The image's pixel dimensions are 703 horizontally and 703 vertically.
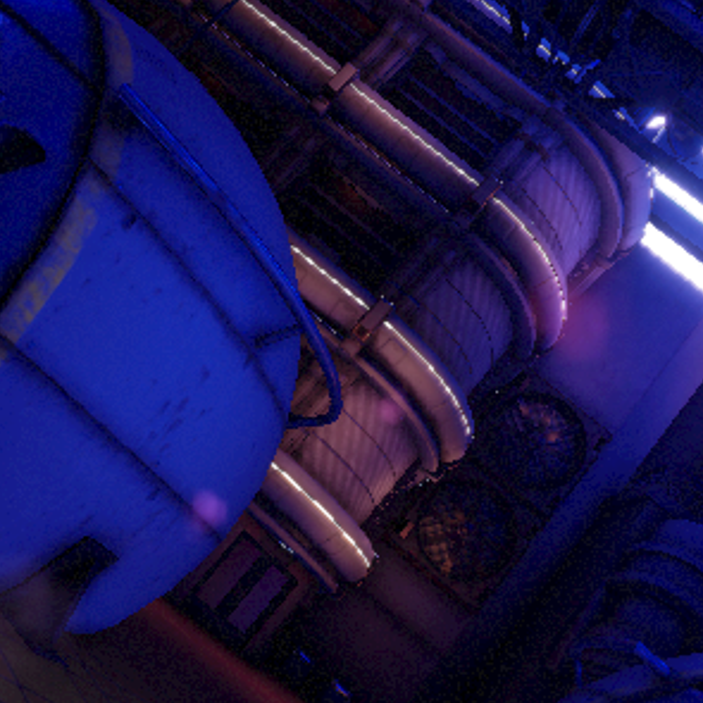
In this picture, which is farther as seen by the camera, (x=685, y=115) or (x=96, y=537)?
(x=685, y=115)

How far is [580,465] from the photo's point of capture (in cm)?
2809

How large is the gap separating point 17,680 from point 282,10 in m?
22.8

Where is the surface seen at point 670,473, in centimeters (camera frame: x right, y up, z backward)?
(1515, -605, -3675)

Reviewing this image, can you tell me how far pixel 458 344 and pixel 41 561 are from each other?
16610mm

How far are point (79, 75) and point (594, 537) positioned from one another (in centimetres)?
2692

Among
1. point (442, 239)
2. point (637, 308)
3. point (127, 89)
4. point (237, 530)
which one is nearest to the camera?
point (127, 89)

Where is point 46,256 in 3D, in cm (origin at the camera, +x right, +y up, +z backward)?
(-231, 68, -578)

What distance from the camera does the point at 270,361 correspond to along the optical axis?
7771 millimetres

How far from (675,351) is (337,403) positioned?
84.1 ft

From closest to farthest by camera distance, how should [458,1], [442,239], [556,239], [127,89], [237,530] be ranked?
1. [127,89]
2. [458,1]
3. [237,530]
4. [442,239]
5. [556,239]

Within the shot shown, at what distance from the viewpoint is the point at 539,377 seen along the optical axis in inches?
1143

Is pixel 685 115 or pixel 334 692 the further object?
pixel 334 692

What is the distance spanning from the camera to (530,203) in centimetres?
2287

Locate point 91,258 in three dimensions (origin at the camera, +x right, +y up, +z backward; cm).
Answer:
(-204, 68, -601)

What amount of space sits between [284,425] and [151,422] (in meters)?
2.72

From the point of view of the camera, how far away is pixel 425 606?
26495 millimetres

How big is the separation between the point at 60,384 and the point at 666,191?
31764 mm

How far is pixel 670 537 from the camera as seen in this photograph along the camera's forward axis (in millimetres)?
25169

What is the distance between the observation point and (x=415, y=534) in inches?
1051

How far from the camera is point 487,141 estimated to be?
77.2 feet

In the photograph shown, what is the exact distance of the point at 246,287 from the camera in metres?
7.33

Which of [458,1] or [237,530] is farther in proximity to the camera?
[237,530]
